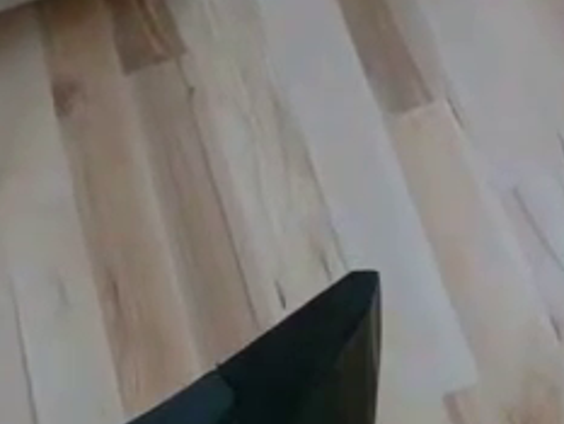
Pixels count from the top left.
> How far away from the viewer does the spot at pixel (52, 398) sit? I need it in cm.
44.1 centimeters.
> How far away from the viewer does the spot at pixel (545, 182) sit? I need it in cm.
39.8 centimeters.
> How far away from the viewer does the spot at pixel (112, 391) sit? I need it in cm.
43.3 centimeters.
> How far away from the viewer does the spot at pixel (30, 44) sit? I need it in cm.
50.4 centimeters.
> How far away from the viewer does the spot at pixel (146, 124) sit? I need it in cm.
46.9 centimeters.
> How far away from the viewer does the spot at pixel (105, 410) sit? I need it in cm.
43.1 centimeters.
